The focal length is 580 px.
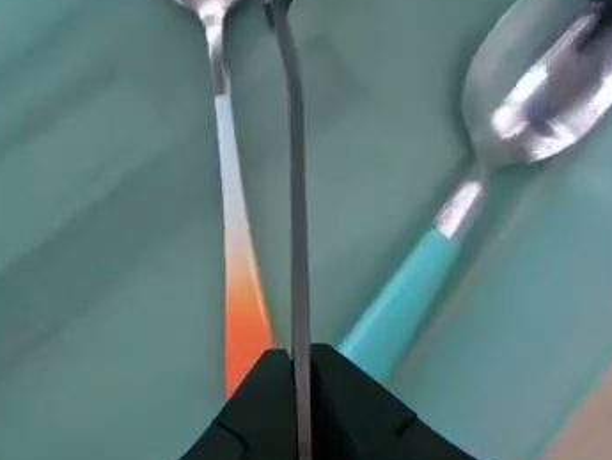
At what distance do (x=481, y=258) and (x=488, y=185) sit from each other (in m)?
0.02

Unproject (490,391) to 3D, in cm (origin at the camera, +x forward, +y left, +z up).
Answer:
(17.5, -5.4, -4.8)

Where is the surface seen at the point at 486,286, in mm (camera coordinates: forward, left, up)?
(176, -53, -17)

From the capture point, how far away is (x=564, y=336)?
178 millimetres

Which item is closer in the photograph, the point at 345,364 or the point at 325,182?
the point at 345,364

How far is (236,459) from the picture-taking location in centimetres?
6.2

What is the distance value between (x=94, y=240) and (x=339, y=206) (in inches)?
2.83

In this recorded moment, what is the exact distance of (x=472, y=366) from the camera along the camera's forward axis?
0.573 feet

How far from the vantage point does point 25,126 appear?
0.16 meters

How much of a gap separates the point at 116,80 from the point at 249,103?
0.128 feet

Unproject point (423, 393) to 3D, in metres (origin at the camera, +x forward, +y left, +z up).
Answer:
(0.172, -0.034, -0.049)

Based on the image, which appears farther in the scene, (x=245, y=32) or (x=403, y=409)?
(x=245, y=32)

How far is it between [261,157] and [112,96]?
47 millimetres

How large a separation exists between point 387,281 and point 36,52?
0.12 m

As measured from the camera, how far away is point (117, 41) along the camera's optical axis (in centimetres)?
16.4

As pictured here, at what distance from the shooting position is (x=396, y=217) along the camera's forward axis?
0.567 ft

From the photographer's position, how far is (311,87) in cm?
17.1

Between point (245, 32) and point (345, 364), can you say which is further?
point (245, 32)

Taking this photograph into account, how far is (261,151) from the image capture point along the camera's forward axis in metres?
0.17

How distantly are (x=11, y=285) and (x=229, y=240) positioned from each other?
65mm

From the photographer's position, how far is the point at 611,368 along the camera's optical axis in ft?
0.59
